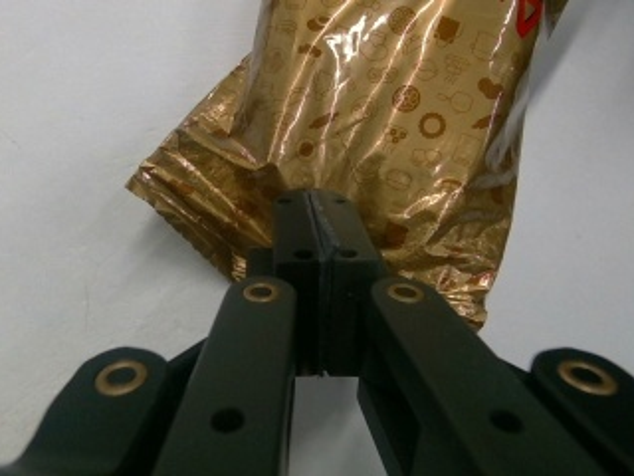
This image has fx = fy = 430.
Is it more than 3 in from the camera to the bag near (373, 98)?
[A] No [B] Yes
[B] Yes
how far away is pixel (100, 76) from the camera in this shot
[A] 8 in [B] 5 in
[B] 5 in
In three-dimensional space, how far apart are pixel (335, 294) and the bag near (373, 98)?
2 in.
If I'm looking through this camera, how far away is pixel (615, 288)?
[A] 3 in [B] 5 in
[B] 5 in
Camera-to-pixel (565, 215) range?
5 in.
